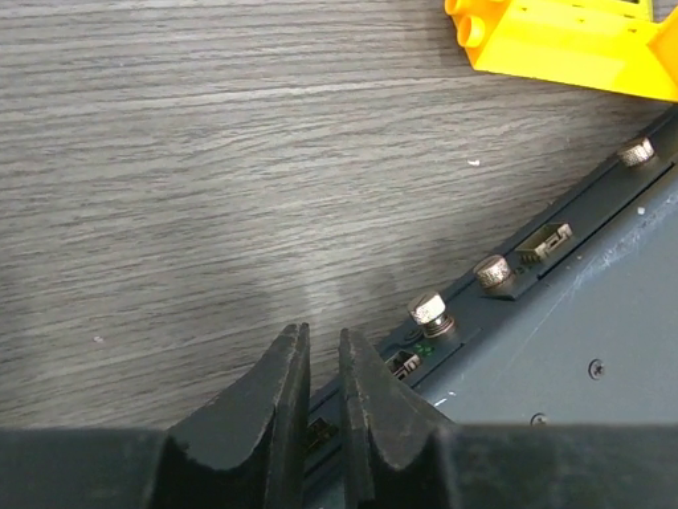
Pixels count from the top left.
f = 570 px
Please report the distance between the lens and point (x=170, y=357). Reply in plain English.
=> The estimated depth of point (x=170, y=357) from the camera is 16.3 centimetres.
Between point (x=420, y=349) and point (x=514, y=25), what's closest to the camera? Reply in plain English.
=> In this photo, of point (x=420, y=349) and point (x=514, y=25), the one closer to the camera is point (x=420, y=349).
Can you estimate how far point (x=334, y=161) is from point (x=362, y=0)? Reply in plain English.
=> The estimated distance from point (x=334, y=161) to point (x=362, y=0) is 5.3 centimetres.
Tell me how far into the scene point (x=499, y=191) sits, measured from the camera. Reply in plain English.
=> Point (x=499, y=191) has a depth from the camera of 19.9 centimetres.
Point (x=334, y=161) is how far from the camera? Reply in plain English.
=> The depth of point (x=334, y=161) is 18.0 centimetres.
